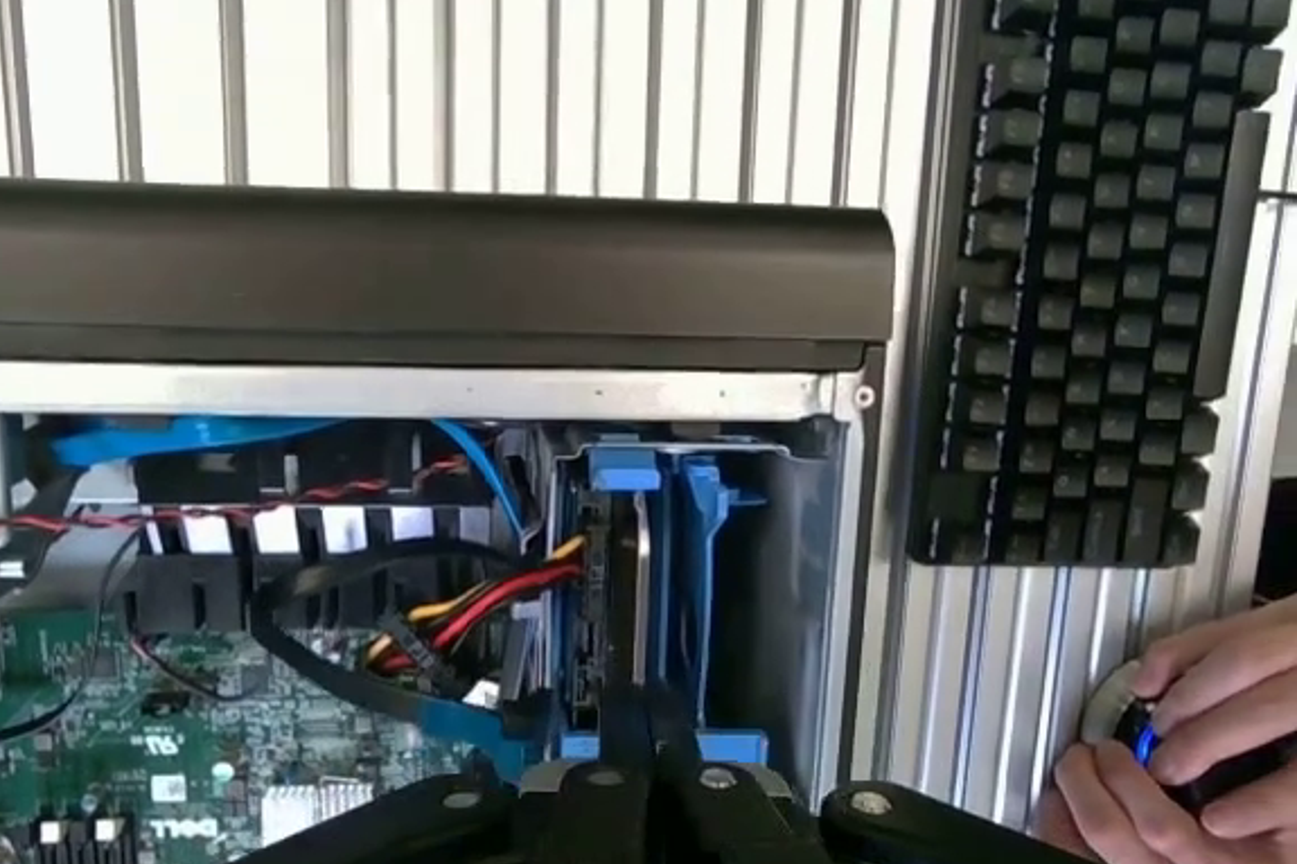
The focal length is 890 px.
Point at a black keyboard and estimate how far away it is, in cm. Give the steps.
Position in the image: (1108, 145)
Edge pixels: (947, 220), (1245, 253)
Span in pixels = √((1245 - 947)² + (253 - 220)²) = 300 px
Physical span ≈ 12.2 cm
Distance = focal length × physical span / span in pixels = 890 × 12.2 / 300 = 36.2 cm
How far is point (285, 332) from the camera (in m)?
0.19
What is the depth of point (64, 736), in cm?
35.2
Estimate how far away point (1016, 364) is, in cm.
35.2
